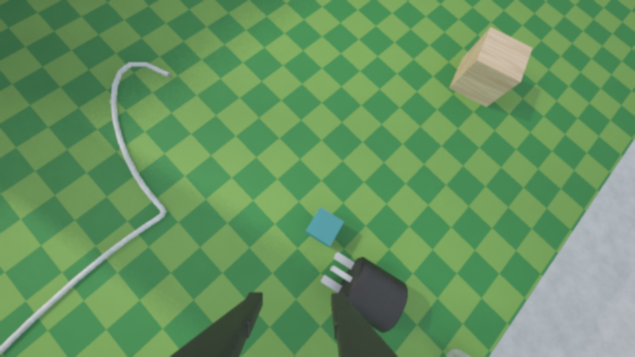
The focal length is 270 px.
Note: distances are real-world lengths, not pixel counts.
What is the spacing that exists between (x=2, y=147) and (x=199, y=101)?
0.575 ft

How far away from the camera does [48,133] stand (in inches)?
9.73

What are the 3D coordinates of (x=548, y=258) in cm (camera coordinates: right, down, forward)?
(22.8, 7.9, 26.2)

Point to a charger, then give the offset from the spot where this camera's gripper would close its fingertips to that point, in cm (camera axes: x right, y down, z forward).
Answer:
[370, 292], offset (5.1, 1.9, 5.4)

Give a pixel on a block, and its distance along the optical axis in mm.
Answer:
[491, 67], 258 mm

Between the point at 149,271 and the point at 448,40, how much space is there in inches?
15.81

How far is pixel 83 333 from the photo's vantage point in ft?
0.687

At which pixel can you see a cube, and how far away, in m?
(323, 227), 0.225 m

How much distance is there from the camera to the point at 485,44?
0.869 feet

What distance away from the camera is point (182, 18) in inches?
11.56

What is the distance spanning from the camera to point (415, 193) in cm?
26.6

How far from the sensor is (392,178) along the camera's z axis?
268 millimetres

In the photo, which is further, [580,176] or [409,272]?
[580,176]

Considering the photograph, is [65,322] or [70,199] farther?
[70,199]

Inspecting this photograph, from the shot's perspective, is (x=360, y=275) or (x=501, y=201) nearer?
(x=360, y=275)

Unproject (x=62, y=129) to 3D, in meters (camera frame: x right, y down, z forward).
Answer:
(-0.240, -0.046, 0.249)

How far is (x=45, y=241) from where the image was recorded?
0.734 ft

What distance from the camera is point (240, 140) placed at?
0.263 metres

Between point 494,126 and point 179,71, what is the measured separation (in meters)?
0.346

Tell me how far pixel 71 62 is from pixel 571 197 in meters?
0.536
